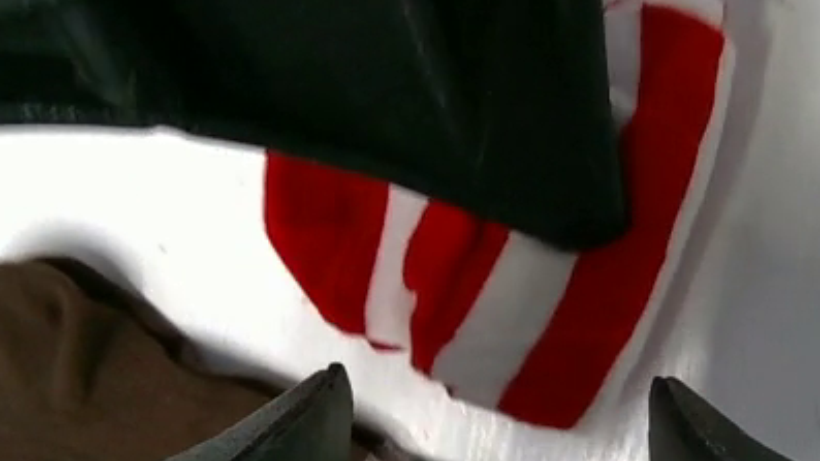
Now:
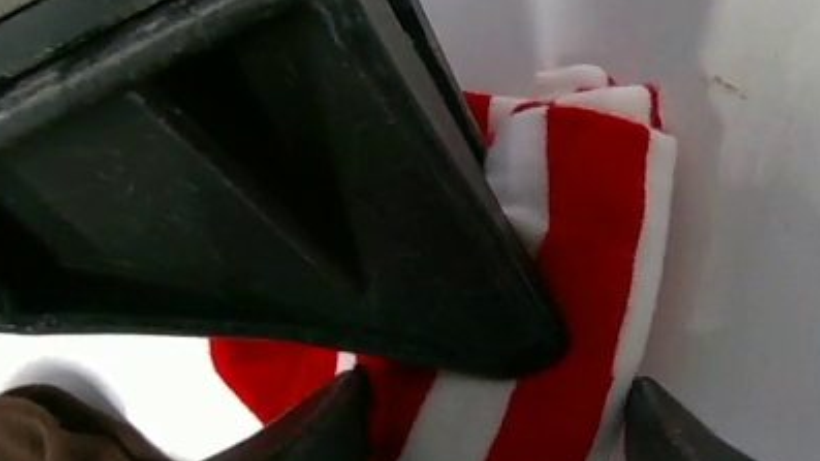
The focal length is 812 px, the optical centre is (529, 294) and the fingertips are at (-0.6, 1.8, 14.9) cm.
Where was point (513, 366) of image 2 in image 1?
[581, 238]
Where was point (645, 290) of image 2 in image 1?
[700, 180]
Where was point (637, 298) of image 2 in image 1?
[693, 187]
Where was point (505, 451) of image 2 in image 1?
[565, 315]
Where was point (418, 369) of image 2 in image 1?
[494, 230]
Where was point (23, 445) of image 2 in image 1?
[40, 313]
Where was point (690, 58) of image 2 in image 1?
out of view
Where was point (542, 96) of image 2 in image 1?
out of view
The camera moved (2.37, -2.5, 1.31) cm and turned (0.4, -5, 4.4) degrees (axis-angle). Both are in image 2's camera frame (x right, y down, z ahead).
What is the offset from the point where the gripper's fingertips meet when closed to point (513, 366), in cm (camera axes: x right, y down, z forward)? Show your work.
Same point in image 1: (581, 238)
Lens distortion: small
Without the rotation = (581, 238) rotated by (-0.4, 5, -4.4) degrees = (648, 237)
Parallax in x = 648 - 513 = 135 px
Pixels from centre = 648 - 529 = 119 px
Depth = (focal length * move right - pixels from centre * move ahead) / parallax = (812 * 2.37 - 119 * 1.31) / 135 = (1924.44 - 155.89) / 135 = 1768.55 / 135 = 13.1 cm
Right of the camera = (x - centre x) * depth / focal length = (513 - 529) * 13.1 / 812 = -0.3 cm
Down from the camera = (y - centre y) * depth / focal length = (366 - 294) * 13.1 / 812 = 1.2 cm
From the fingertips = (right, down, depth) - fingertips = (-0.3, 1.2, 13.1) - (-0.6, 1.8, 14.9) = (0.3, -0.6, -1.8) cm
Between the fingers? no
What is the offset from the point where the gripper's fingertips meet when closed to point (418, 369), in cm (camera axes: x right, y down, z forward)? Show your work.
Same point in image 1: (494, 230)
Lens distortion: small
Without the rotation = (494, 230) rotated by (-0.4, 5, -4.4) degrees = (560, 236)
Parallax in x = 560 - 418 = 142 px
Pixels from centre = 560 - 529 = 31 px
Depth = (focal length * move right - pixels from centre * move ahead) / parallax = (812 * 2.37 - 31 * 1.31) / 142 = (1924.44 - 40.61) / 142 = 1883.83 / 142 = 13.3 cm
Right of the camera = (x - centre x) * depth / focal length = (418 - 529) * 13.3 / 812 = -1.8 cm
Down from the camera = (y - centre y) * depth / focal length = (369 - 294) * 13.3 / 812 = 1.2 cm
From the fingertips = (right, down, depth) - fingertips = (-1.8, 1.2, 13.3) - (-0.6, 1.8, 14.9) = (-1.2, -0.6, -1.6) cm
Between the fingers? maybe
